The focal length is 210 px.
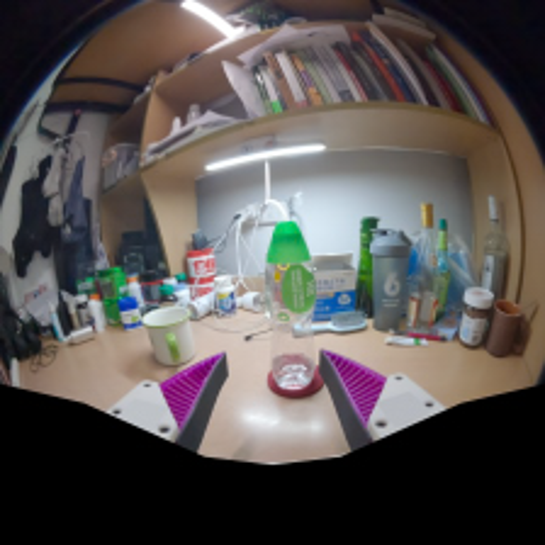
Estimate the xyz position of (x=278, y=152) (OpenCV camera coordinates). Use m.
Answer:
(0.013, -0.268, 0.425)

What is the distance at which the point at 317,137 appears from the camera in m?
0.42

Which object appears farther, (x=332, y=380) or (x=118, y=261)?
(x=118, y=261)

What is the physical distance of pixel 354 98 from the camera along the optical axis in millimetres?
296

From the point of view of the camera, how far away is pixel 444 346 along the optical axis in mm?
296

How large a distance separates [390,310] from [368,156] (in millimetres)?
511

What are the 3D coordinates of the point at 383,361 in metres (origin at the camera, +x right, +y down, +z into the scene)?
(0.194, 0.158, 0.313)

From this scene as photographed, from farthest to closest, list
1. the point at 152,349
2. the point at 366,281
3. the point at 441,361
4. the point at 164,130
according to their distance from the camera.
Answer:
the point at 164,130 > the point at 366,281 > the point at 152,349 > the point at 441,361

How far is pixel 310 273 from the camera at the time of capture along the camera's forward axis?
9.50 inches

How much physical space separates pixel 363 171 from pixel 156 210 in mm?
688

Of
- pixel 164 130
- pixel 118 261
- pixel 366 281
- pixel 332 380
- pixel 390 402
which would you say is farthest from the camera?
pixel 118 261

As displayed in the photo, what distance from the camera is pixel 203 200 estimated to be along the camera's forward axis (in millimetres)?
870

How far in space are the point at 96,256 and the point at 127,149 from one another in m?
0.43

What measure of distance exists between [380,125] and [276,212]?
0.49 meters

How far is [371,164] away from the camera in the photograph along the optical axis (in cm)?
59.3

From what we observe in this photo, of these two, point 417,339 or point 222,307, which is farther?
point 222,307

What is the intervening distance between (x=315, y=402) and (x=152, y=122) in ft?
2.77

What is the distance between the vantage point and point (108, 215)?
0.70m

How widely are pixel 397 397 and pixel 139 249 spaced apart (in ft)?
2.79

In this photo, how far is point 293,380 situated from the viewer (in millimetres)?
266

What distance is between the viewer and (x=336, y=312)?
48.0cm

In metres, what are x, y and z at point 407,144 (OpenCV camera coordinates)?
(0.357, -0.336, 0.399)

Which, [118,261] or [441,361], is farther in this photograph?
[118,261]
